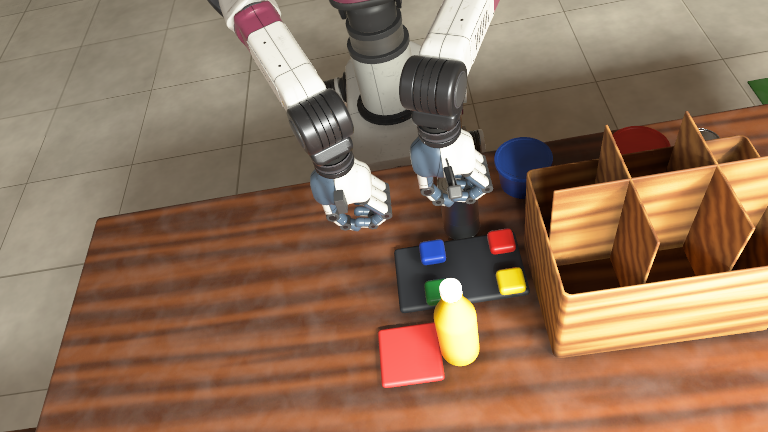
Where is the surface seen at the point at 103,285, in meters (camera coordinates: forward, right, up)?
(1.141, -0.550, -0.136)

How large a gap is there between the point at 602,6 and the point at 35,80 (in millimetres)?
2883

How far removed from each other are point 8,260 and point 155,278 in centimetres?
160.5

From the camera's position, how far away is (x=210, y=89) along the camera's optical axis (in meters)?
2.776

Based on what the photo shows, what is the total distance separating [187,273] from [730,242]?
0.907 metres

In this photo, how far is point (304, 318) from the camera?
1020mm

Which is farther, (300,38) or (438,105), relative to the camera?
(300,38)

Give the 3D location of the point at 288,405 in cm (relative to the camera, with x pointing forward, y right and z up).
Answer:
(92.9, -15.3, -30.3)

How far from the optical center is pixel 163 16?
3.249 m

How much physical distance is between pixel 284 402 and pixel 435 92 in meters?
0.549

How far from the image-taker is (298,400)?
3.056 feet

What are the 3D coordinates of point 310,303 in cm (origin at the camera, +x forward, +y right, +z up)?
(103.6, -13.1, -15.6)

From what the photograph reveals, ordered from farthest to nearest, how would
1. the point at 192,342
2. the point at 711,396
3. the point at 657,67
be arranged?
the point at 657,67, the point at 192,342, the point at 711,396

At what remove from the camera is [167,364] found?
1011 millimetres

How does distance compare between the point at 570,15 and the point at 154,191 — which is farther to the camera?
the point at 570,15

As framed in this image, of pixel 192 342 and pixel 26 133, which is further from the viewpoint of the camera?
pixel 26 133

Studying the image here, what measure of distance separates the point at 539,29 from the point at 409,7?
2.186 ft

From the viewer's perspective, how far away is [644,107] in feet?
7.356

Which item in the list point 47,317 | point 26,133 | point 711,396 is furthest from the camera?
point 26,133

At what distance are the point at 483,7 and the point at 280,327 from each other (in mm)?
617

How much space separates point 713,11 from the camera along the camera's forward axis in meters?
2.501

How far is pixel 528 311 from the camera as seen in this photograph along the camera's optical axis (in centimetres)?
95.6

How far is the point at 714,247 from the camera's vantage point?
0.768m
